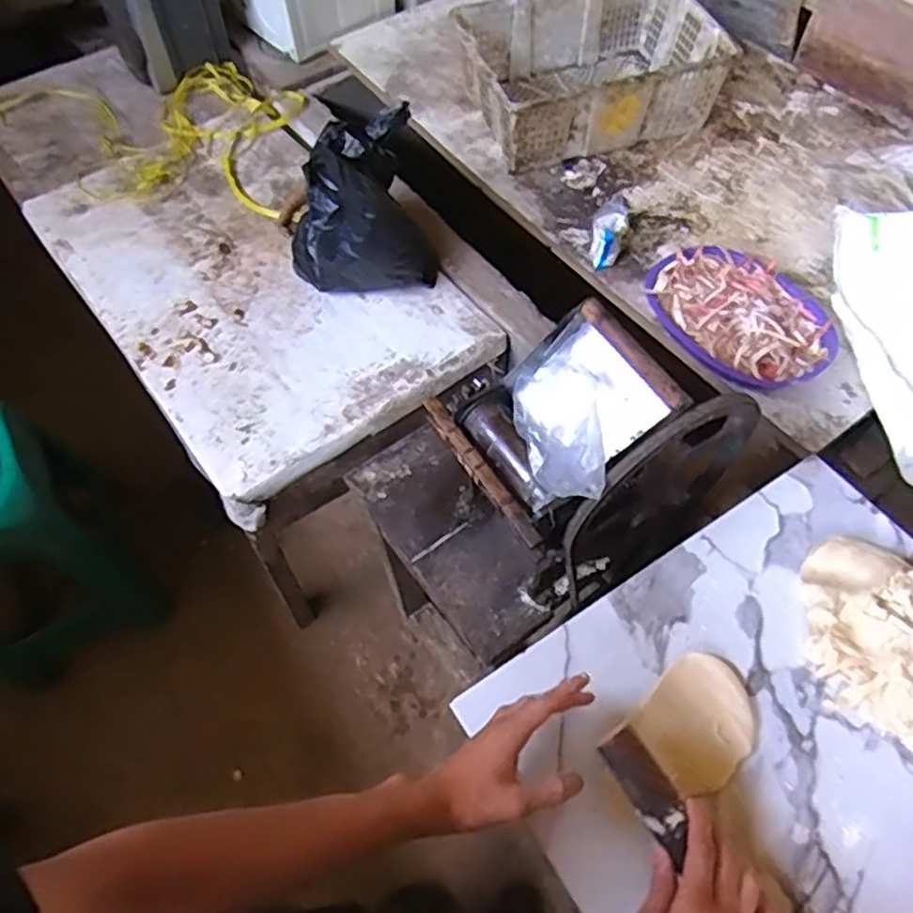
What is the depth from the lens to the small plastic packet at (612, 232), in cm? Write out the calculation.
Edges: (614, 195), (606, 269)
Actual size across the view ≈ 13.3 cm
Size in pixels = √((614 − 606)² + (269 − 195)²) = 74 px
Focal length ≈ 710 px
Distance from the camera = focal length × actual size ÷ size in pixels = 710 × 13.3 ÷ 74 = 127.6 cm
